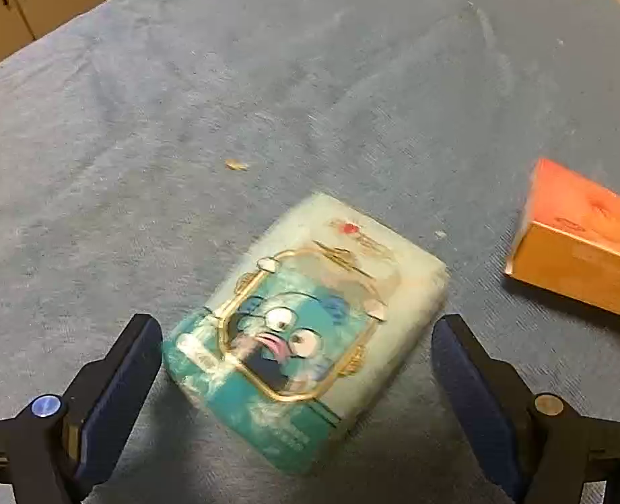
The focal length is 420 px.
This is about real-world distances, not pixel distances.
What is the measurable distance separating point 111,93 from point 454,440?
0.780ft

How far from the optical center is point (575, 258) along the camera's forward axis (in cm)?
10.9

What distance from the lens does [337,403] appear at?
0.103 metres

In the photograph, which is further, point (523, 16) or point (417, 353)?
point (523, 16)

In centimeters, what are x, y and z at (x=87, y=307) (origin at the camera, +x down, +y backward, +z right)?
(2.3, -14.1, -8.5)

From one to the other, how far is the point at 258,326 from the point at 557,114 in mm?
182

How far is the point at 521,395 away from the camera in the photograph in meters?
0.080

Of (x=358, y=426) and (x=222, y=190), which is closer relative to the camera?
(x=358, y=426)

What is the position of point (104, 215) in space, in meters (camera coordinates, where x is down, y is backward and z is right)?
(-0.014, -0.163, -0.089)

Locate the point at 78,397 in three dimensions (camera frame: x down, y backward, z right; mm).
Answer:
(34, -78, -51)

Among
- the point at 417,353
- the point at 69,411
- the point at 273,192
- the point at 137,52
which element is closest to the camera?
the point at 69,411

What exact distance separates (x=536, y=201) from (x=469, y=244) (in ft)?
0.113

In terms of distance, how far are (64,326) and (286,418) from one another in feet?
0.314

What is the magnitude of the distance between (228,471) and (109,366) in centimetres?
5.1

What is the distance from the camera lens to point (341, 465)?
112 millimetres

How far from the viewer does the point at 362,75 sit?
0.650ft

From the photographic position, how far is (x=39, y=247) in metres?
0.156

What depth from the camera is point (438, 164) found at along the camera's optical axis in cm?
16.6

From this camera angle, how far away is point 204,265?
14.8cm

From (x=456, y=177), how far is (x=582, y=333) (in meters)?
0.082

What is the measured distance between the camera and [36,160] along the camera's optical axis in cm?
18.5

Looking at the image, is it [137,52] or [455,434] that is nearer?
[455,434]

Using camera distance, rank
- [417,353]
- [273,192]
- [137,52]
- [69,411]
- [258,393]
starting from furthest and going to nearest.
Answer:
[137,52] > [273,192] > [417,353] > [258,393] > [69,411]
